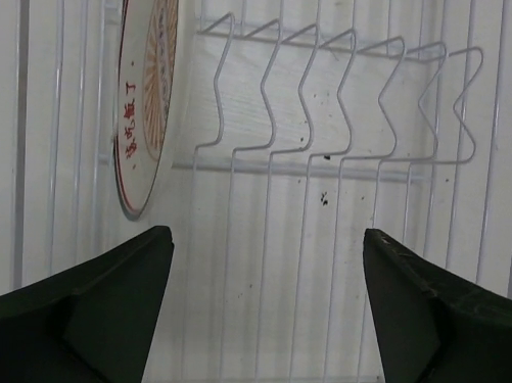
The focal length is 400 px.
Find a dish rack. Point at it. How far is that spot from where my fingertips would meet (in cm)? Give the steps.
Where the fingertips would meet: pixel (264, 237), depth ~ 14.9 cm
Dish rack: pixel (340, 83), depth ~ 34.7 cm
Forward = object depth - fingertip depth = 34.7 - 14.9 = 19.8 cm
Right of the fingertips ~ 5.9 cm
Down from the fingertips ~ -11.1 cm
Distance = sqrt(forward**2 + right**2 + down**2) = sqrt(19.8**2 + 5.9**2 + (-11.1)**2) = 23.5 cm
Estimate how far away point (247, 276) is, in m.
0.346
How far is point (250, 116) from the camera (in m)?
0.336
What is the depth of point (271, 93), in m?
0.338
